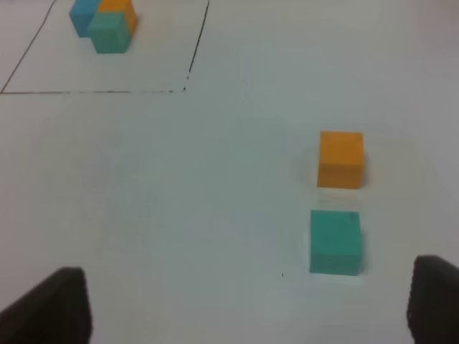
To get to the blue block at 87,11, which way along the depth axis does the teal-green cube at 337,245 move, closer to the camera or farther from it?
Answer: farther
Imagine the robot picked up the orange block at 341,160 and placed it at the blue block at 87,11. Would it have moved the object closer to the camera or farther from the camera?
Answer: farther
Moving the orange block at 341,160 toward the blue block at 87,11: is that a move to the left or to the right in this view?
Answer: left
Given that the blue block at 87,11 won't move, must the teal-green cube at 337,245 go left or right to reach it?
Answer: left
Would the gripper, opening to 20mm, be wide enough for the teal-green cube at 337,245? Write 1 for yes and 0 for no.
Answer: 0
If someone slid the teal-green cube at 337,245 over to the orange block at 341,160, would it travel up or down in the frame?
Answer: up
Quick check: is the orange block at 341,160 narrow enough for fingers that open to 90mm? Write 1 for yes and 0 for no.
Answer: 1
